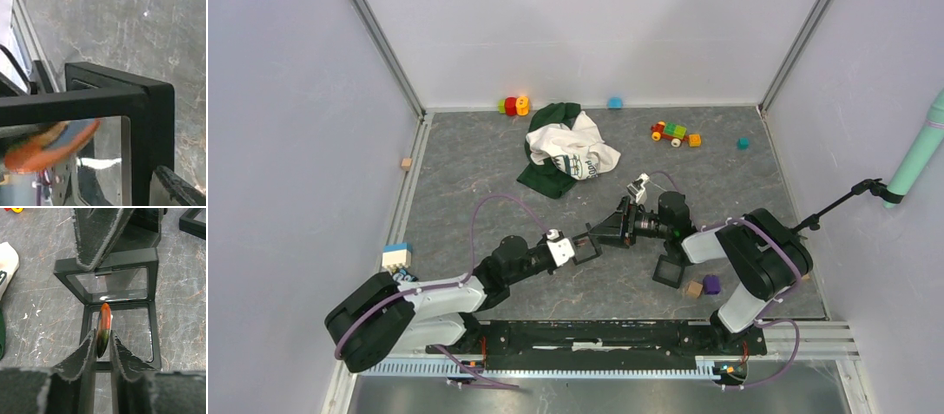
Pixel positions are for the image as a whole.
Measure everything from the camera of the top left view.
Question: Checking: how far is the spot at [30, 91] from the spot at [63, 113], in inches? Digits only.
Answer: 18

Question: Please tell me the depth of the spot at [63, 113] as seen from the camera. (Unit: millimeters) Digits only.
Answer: 136

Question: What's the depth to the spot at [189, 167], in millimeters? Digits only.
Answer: 265

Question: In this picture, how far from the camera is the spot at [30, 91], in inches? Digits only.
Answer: 23

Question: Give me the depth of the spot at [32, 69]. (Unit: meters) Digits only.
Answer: 0.61

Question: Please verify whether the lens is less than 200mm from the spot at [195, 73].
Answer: no

